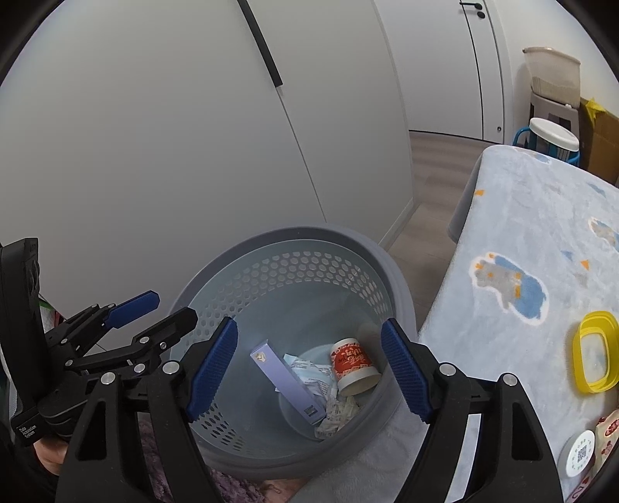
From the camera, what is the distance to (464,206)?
1.371ft

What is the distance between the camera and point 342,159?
0.53 metres

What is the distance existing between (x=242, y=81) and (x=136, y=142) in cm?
19.4

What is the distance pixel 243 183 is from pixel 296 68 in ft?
0.84

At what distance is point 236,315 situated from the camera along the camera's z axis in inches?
12.91

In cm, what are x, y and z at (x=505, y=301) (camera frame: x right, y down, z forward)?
(16.5, 3.6, 14.8)

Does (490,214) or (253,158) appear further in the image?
(253,158)

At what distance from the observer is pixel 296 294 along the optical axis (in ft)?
1.14

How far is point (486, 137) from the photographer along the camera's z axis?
1.14 meters

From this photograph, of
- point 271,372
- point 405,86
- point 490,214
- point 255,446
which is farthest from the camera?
point 405,86

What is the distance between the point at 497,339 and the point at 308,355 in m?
0.34

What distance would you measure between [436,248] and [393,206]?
0.22 m

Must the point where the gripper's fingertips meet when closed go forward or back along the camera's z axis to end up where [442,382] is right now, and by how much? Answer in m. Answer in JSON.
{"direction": "back", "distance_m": 0.066}

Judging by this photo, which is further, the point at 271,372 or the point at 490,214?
the point at 271,372

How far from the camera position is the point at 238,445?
16.6 centimetres

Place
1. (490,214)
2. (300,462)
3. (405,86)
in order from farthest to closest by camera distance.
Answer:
(405,86), (490,214), (300,462)

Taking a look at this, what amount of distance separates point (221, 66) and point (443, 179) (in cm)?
113.7

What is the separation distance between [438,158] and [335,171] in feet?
3.47

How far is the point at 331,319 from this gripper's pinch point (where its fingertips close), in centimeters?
24.8

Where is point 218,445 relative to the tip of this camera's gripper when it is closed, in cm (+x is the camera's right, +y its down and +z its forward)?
(-7.8, 11.9, 1.2)

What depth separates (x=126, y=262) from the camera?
26.7 cm

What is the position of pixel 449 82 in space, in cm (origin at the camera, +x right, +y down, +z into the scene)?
(92.5, -117.4, 103.5)

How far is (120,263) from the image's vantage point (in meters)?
0.26

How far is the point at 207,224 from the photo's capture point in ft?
1.16

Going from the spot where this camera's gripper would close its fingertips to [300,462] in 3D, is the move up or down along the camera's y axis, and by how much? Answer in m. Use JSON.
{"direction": "down", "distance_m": 0.086}

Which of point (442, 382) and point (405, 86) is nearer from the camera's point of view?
point (442, 382)

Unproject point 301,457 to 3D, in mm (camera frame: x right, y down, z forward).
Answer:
(-5, 120, 107)
